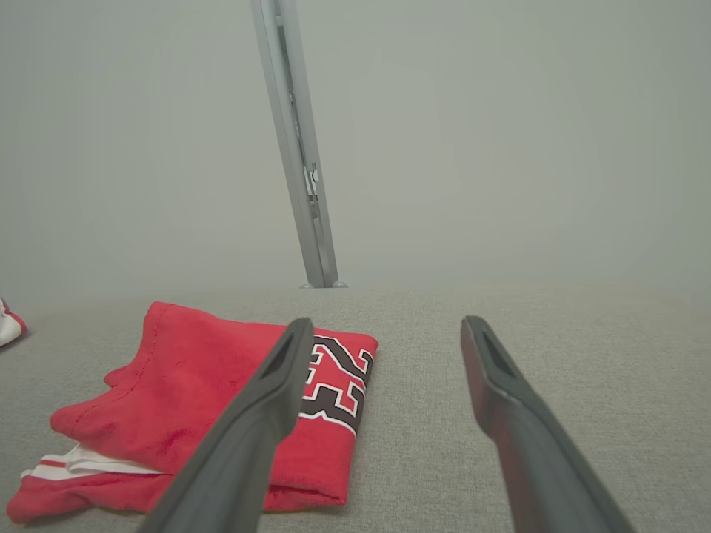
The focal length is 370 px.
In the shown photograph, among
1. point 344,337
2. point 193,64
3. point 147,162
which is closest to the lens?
point 344,337

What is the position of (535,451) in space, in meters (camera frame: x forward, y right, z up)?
(0.061, 0.032, -0.033)

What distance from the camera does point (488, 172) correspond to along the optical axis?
68.0 centimetres

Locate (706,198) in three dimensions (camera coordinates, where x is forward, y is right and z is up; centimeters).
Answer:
(60.0, 62.1, 12.4)

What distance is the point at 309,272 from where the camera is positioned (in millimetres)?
842

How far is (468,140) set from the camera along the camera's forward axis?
2.194 ft

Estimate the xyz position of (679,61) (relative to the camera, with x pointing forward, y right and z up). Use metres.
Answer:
(0.547, 0.510, 0.327)

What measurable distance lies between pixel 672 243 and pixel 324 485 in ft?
2.549

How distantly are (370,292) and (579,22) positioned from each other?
1.776 feet

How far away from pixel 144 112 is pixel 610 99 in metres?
0.861

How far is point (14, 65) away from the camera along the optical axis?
2.620 feet

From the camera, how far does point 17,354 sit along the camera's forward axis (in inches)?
16.45

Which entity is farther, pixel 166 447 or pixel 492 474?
pixel 166 447

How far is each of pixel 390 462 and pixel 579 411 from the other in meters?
0.137

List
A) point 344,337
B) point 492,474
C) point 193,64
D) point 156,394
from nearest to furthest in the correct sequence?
point 492,474
point 156,394
point 344,337
point 193,64

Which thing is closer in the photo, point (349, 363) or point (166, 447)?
point (166, 447)

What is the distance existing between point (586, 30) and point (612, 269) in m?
0.421

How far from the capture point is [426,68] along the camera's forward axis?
646mm

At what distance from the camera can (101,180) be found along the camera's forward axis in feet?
2.819

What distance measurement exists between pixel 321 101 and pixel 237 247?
1.184 feet

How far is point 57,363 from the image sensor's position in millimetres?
382

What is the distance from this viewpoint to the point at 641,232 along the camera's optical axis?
64.7 cm

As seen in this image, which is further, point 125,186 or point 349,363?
point 125,186
